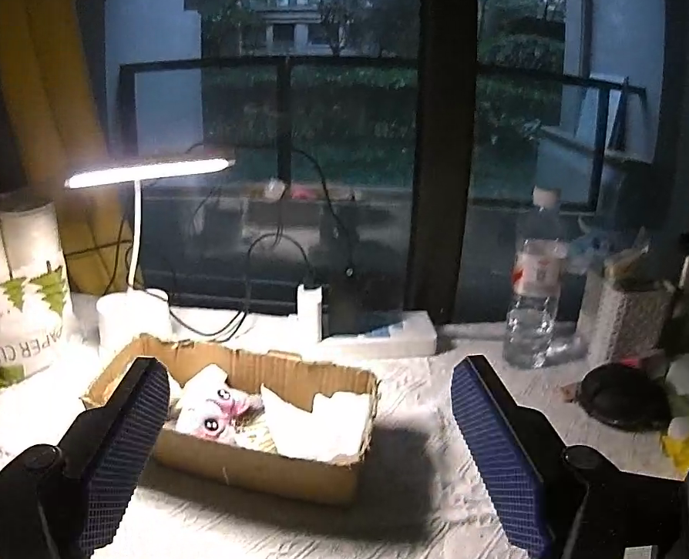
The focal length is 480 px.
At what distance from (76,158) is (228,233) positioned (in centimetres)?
26.0

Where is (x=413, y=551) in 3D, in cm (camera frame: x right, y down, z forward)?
(5.8, 22.0, 33.6)

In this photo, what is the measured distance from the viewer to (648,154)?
0.666 meters

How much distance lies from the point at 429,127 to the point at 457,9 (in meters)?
0.168

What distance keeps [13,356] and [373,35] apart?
63.6 cm

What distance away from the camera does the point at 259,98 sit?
644 mm

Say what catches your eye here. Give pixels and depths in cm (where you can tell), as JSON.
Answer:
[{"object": "white cloth", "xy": [324, 420], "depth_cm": 41.3}, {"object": "power strip", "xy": [379, 338], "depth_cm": 59.3}, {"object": "shallow cardboard box", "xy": [256, 470], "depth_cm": 36.7}, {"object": "lit desk lamp", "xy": [147, 173], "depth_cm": 38.0}, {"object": "water bottle", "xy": [536, 300]}]

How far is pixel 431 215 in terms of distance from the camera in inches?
26.00

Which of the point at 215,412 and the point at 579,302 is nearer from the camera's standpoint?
the point at 215,412

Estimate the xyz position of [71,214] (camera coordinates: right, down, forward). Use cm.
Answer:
(-38.5, -8.6, 58.9)

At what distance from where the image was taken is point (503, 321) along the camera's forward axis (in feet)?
2.254

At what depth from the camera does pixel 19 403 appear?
437 mm

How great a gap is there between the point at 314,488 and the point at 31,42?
603mm

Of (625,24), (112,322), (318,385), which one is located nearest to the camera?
(318,385)

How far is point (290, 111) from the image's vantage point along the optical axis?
0.653 metres

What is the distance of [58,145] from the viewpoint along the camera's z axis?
53.8 cm

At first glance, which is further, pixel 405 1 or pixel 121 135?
pixel 121 135

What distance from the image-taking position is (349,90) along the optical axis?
0.642 meters
